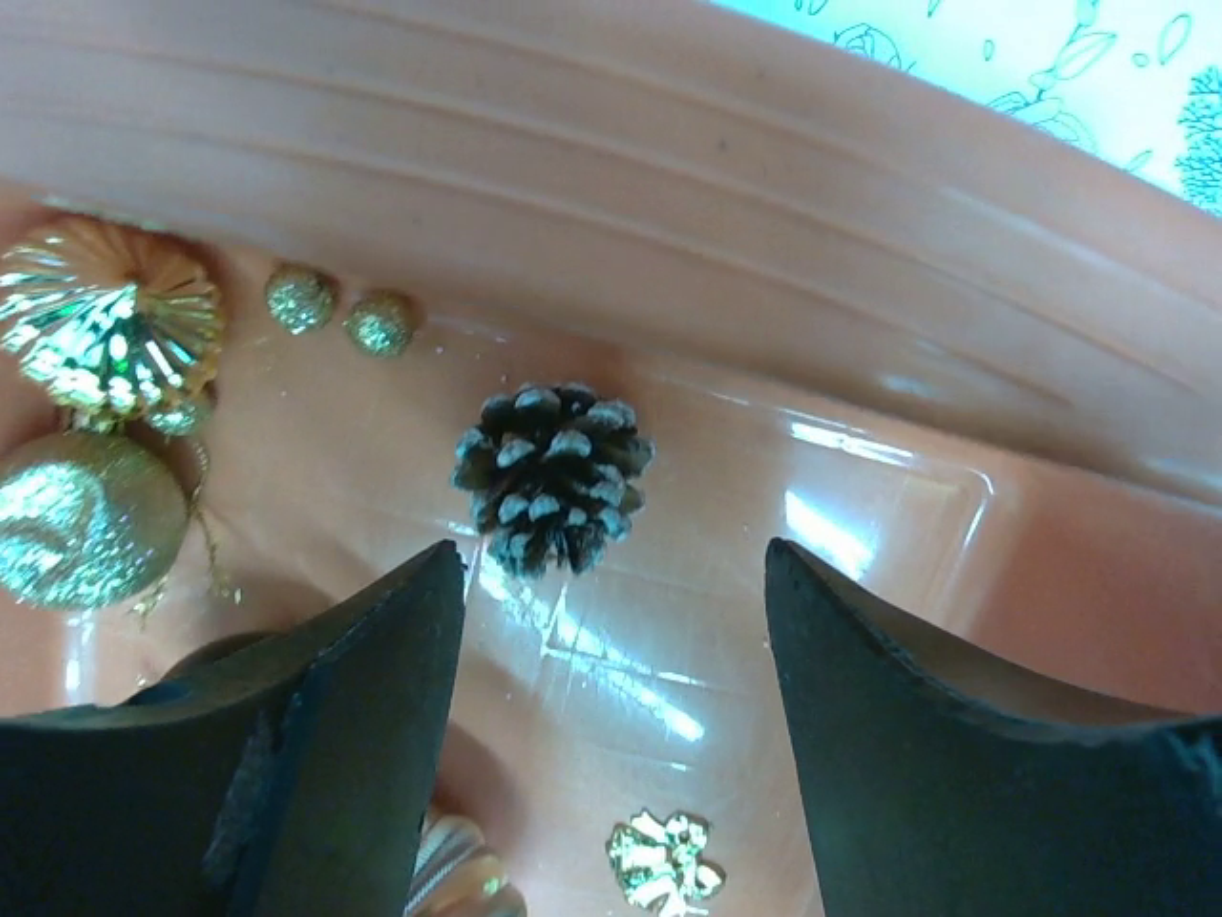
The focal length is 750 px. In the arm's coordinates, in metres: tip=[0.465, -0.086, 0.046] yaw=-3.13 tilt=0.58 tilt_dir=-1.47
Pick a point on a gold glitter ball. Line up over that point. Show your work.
Gold glitter ball: at (298, 295)
Going straight down, the gripper lands at: (609, 564)
Offset right in the picture ≈ -0.065 m
Offset up in the picture ≈ 0.052 m
Picture right, in the arm's axes = (cos(yaw), sin(yaw)) = (cos(-3.13), sin(-3.13)) = (-1.000, -0.012)
Picture up, in the arm's axes = (-sin(yaw), cos(yaw)) = (0.012, -1.000)
Move = offset right × picture right + offset up × picture up = -0.065 × (-1.000, -0.012) + 0.052 × (0.012, -1.000) = (0.066, -0.051) m
Goal = tip + move = (0.465, -0.086) + (0.066, -0.051) = (0.531, -0.137) m
Distance to move = √(0.066² + (-0.051)²) = 0.083 m
Lined up to begin with (within 0.02 m)? 0.083 ≥ 0.02, so no
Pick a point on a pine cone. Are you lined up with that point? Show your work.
Pine cone: at (548, 459)
Going straight down, the gripper lands at: (609, 564)
Offset right in the picture ≈ -0.011 m
Offset up in the picture ≈ 0.023 m
Picture right, in the arm's axes = (cos(yaw), sin(yaw)) = (cos(-3.13), sin(-3.13)) = (-1.000, -0.012)
Picture up, in the arm's axes = (-sin(yaw), cos(yaw)) = (0.012, -1.000)
Move = offset right × picture right + offset up × picture up = -0.011 × (-1.000, -0.012) + 0.023 × (0.012, -1.000) = (0.011, -0.023) m
Goal = tip + move = (0.465, -0.086) + (0.011, -0.023) = (0.476, -0.109) m
Distance to move = √(0.011² + (-0.023)²) = 0.025 m
Lined up (within 0.02 m)? 0.025 ≥ 0.02, so no
